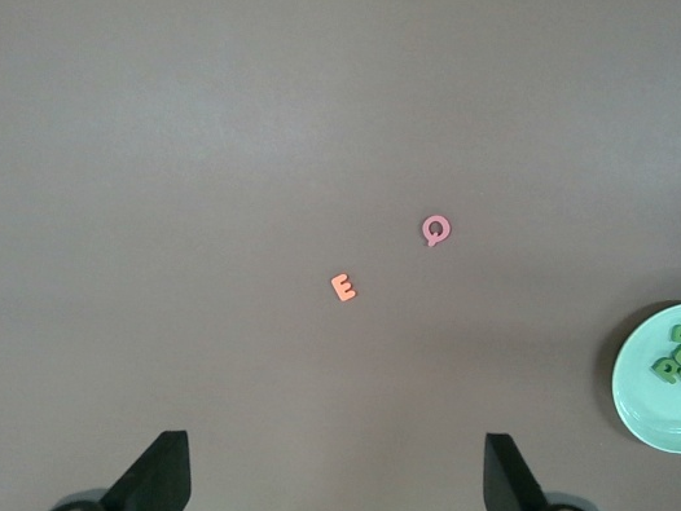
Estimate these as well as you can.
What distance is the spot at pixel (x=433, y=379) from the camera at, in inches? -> It's 25.4in away.
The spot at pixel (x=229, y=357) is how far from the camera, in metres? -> That's 0.665m.
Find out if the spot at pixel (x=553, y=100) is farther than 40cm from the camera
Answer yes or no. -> Yes.
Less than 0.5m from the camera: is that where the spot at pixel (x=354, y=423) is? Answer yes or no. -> No.
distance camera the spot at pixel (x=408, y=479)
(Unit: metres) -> Its depth is about 0.667m.
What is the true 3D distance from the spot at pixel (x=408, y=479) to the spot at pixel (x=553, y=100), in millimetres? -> ~521mm
